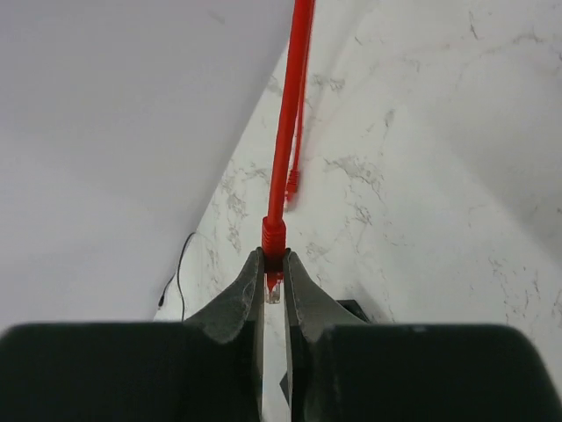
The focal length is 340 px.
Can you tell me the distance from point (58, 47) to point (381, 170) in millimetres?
338

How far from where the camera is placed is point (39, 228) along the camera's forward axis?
1.658ft

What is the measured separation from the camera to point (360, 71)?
0.283 metres

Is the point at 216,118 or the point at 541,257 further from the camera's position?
the point at 216,118

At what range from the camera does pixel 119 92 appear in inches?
15.42

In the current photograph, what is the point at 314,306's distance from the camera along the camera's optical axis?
0.287 feet

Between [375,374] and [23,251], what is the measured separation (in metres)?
0.647

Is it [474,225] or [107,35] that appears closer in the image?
[474,225]

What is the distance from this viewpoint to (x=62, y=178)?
453mm

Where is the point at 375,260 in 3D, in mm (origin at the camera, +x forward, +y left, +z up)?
(247, -69, -35)

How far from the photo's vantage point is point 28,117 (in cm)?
38.3

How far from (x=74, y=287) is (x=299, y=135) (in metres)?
0.540

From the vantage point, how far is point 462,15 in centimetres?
21.0

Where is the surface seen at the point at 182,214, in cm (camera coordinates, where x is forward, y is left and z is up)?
(57.0, 16.1, -0.4)

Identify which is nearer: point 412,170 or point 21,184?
point 412,170

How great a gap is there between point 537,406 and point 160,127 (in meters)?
0.462

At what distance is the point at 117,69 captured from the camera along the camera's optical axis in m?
0.371
